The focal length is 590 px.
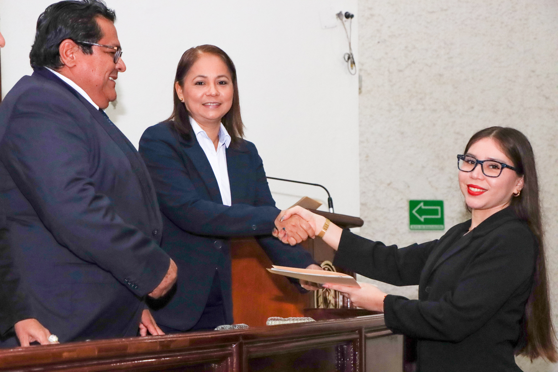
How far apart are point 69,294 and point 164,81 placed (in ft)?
8.62

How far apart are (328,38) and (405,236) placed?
180cm

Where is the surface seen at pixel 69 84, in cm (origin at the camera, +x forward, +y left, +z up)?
(192, 68, 33)

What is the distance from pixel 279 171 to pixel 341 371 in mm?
2766

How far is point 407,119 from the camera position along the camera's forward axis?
5164mm

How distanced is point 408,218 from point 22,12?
3352 millimetres

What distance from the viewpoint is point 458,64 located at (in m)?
5.29

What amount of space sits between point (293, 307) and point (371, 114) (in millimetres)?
2834

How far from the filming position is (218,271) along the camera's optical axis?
2268mm

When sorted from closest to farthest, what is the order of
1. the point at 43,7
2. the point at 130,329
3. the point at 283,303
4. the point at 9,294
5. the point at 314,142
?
the point at 9,294 < the point at 130,329 < the point at 283,303 < the point at 43,7 < the point at 314,142

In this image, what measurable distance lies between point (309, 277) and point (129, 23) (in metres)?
2.74

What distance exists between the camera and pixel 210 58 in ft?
8.43

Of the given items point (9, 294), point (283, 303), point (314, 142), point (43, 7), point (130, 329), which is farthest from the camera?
point (314, 142)

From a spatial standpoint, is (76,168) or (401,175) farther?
(401,175)

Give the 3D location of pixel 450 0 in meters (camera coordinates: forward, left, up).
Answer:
(5.29, -1.53, 1.66)

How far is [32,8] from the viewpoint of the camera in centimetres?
351

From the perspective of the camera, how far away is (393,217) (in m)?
5.08

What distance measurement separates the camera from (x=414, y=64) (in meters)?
5.19

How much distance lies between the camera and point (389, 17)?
512 cm

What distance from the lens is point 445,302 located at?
1.77 m

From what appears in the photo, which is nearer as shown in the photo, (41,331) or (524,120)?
(41,331)

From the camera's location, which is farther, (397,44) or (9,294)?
(397,44)

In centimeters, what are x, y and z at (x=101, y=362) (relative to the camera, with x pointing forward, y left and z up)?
(123, 37, -37)
